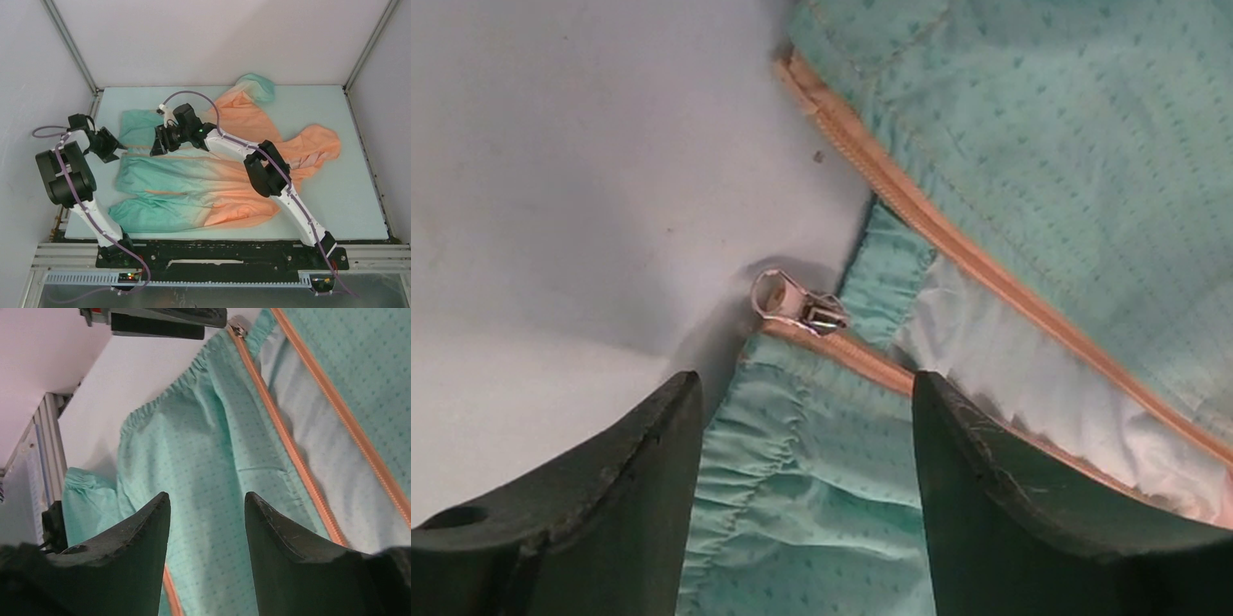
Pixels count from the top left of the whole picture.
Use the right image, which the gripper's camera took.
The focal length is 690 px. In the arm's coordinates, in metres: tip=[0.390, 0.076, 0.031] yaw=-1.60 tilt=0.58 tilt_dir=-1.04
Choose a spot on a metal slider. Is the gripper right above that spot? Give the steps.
Metal slider: at (797, 303)
Going straight down, the gripper lands at: (774, 344)
Gap right in the image ≈ 0.008 m
Gap up in the image ≈ 0.007 m
Image right, in the arm's axes = (cos(yaw), sin(yaw)) = (cos(-1.60), sin(-1.60)) = (-0.029, -1.000)
Image up, in the arm's axes = (-sin(yaw), cos(yaw)) = (1.000, -0.029)
Move = gap right × image right + gap up × image up = 0.008 × (-0.029, -1.000) + 0.007 × (1.000, -0.029) = (0.007, -0.008) m
Goal = tip + move = (0.390, 0.076) + (0.007, -0.008) = (0.397, 0.068) m
Distance to move = √(0.007² + (-0.008)²) = 0.011 m
Lined up (within 0.02 m)? 0.011 < 0.02, so yes
